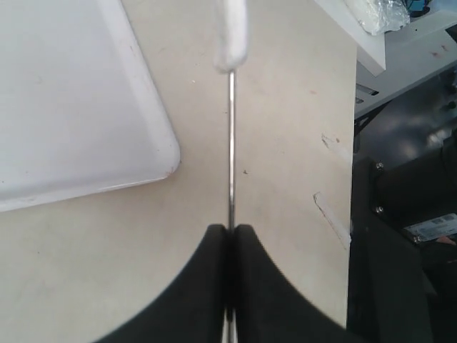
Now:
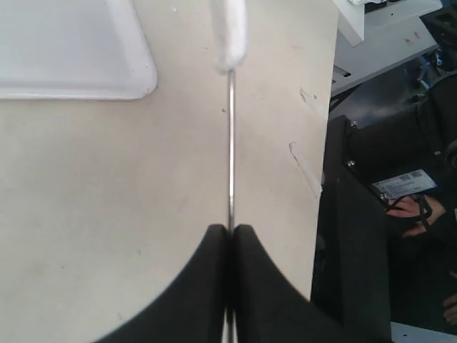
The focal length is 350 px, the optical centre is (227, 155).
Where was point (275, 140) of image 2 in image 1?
[298, 194]
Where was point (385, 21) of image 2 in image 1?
[409, 37]
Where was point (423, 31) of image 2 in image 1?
[451, 43]
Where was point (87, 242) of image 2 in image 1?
hidden
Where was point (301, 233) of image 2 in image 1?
[332, 289]
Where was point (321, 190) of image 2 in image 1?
[350, 240]
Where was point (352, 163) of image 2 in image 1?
[380, 209]
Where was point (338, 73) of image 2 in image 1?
[364, 92]
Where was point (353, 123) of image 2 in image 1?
[378, 166]
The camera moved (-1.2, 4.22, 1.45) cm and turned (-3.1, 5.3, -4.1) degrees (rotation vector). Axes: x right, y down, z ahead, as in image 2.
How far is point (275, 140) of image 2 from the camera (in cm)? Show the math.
In image 1: (298, 194)
Lens distortion: small
Corrected for the turn = (298, 194) rotated by (3.1, -5.3, 4.1) degrees = (262, 178)
Shift in y = 178 - 140 = 38 px
Pixels from centre = 178 - 155 = 23 px
Depth = (focal length * move down - pixels from centre * move ahead) / shift = (350 * 4.22 - 23 * 1.45) / 38 = (1477 - 33.35) / 38 = 1443.65 / 38 = 38.0 cm
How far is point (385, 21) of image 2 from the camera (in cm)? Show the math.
In image 1: (409, 37)
Lens distortion: small
Corrected for the turn = (409, 37) rotated by (3.1, -5.3, 4.1) degrees = (381, 33)
Shift in y = 33 - 21 = 12 px
Pixels from centre = 33 - 155 = -122 px
Depth = (focal length * move down - pixels from centre * move ahead) / shift = (350 * 4.22 - (-122) * 1.45) / 12 = (1477 - (-176.9)) / 12 = 1653.9 / 12 = 137.8 cm
